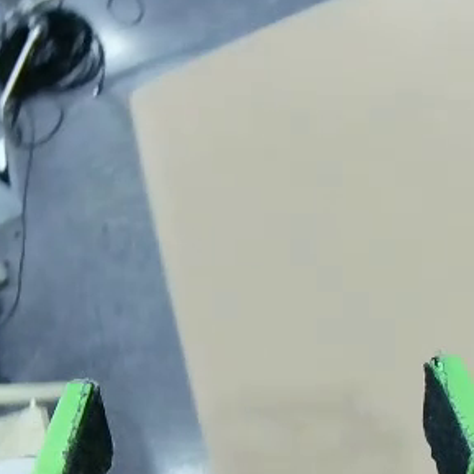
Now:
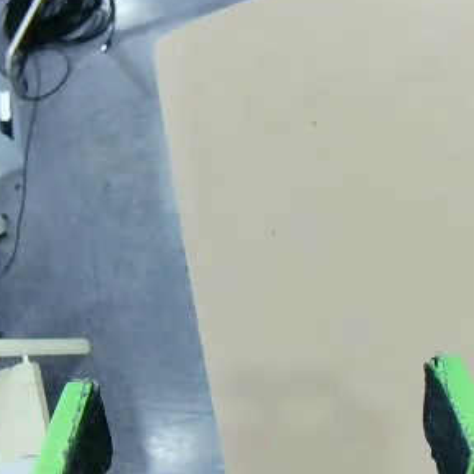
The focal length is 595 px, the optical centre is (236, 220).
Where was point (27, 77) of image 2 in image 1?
[20, 126]
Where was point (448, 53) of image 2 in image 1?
[429, 87]
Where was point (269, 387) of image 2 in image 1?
[268, 433]
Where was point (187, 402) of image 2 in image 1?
[195, 440]
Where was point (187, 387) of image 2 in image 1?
[196, 427]
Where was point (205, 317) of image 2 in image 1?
[201, 366]
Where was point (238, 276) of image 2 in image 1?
[232, 324]
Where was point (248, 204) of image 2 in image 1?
[238, 252]
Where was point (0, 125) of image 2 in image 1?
out of view
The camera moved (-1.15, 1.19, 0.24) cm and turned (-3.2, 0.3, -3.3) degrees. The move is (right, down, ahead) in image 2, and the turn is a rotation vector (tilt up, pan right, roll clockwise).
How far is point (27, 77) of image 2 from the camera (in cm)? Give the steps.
Same point in image 1: (20, 126)
Lens distortion: too large to triangulate
Depth by eye ≈ 185.4 cm
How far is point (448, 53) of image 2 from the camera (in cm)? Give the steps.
Same point in image 1: (429, 87)
Lens distortion: too large to triangulate
Depth by eye ≈ 45.2 cm
